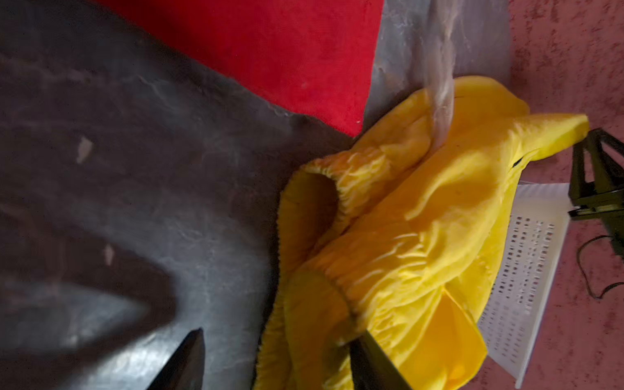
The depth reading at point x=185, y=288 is 97 millimeters.
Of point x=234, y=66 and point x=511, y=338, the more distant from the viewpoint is point x=511, y=338.
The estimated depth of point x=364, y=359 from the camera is 84 millimeters.
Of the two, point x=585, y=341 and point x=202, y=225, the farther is point x=585, y=341.
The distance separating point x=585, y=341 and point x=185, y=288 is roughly 914 millimeters.
